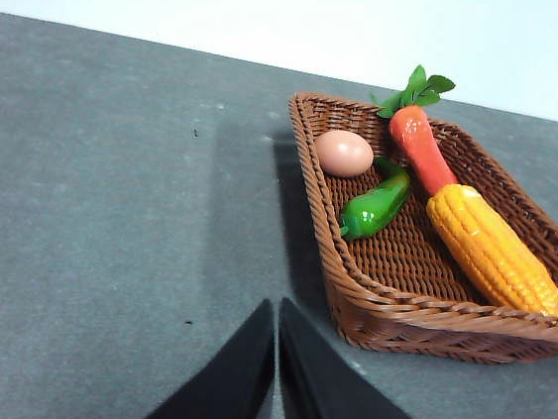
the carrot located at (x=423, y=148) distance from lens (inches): 17
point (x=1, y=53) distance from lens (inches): 20
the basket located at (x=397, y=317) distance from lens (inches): 9
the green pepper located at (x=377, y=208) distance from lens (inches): 13
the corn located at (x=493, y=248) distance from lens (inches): 12
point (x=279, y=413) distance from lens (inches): 9
